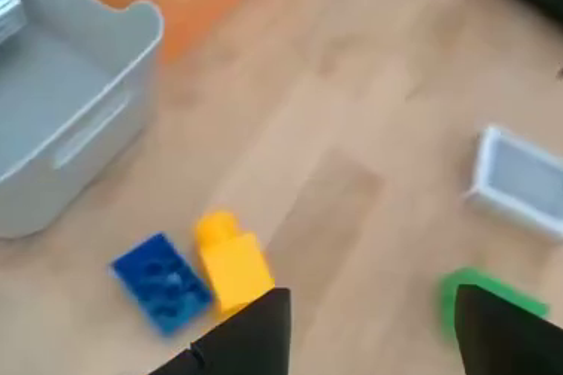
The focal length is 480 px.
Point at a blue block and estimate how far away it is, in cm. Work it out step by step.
Location: (165, 286)
Edges: (137, 248), (190, 319)
Apparent size = sqrt((190 - 137)^2 + (319 - 248)^2) = 89 px
Physical size ≈ 4.8 cm
Depth = focal length * physical size / apparent size = 480 * 4.8 / 89 = 25.9 cm
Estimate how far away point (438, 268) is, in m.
0.34
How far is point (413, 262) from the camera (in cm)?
33.2
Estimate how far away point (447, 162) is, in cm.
37.7
